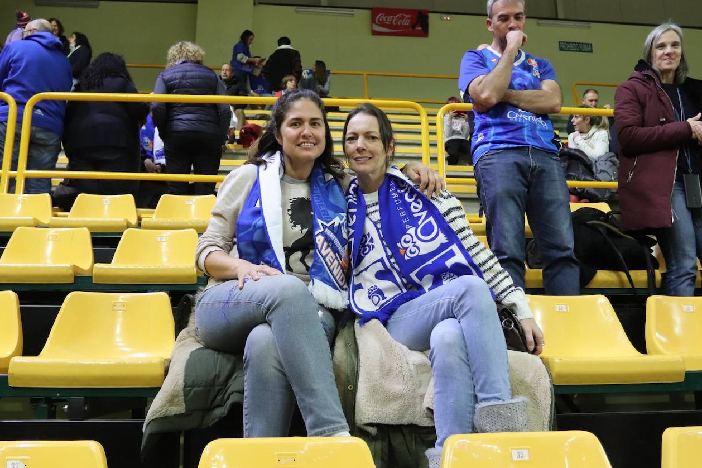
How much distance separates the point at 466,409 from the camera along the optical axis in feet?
4.45

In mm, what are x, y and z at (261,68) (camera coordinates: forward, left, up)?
(7309, 1013, 1863)

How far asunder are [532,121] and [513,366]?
1.04 metres

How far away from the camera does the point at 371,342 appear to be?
5.10ft

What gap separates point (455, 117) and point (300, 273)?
4.08m

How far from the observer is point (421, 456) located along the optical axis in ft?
4.78

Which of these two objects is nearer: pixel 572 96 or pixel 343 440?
pixel 343 440

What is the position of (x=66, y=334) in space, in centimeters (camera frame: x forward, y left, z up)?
(189, 83, -29)

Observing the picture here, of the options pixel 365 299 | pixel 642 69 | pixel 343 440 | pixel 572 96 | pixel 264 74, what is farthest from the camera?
pixel 572 96

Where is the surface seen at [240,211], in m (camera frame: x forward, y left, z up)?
(1.69, 0.29, 0.06)

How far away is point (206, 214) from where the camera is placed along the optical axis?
3243 millimetres

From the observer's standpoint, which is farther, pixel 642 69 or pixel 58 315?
pixel 642 69

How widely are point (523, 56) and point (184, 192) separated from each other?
2.10 m

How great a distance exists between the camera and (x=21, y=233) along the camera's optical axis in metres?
2.54

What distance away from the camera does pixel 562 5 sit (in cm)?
970

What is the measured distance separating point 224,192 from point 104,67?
2311mm

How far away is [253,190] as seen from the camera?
1706 millimetres

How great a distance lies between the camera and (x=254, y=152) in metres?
1.84

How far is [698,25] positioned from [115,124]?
30.8 ft

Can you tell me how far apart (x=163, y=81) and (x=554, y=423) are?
287 cm

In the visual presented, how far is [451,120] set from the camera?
5386 millimetres

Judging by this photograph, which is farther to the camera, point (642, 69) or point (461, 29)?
point (461, 29)

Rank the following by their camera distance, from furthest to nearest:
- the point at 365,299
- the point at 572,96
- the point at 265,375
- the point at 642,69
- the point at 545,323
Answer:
the point at 572,96, the point at 642,69, the point at 545,323, the point at 365,299, the point at 265,375
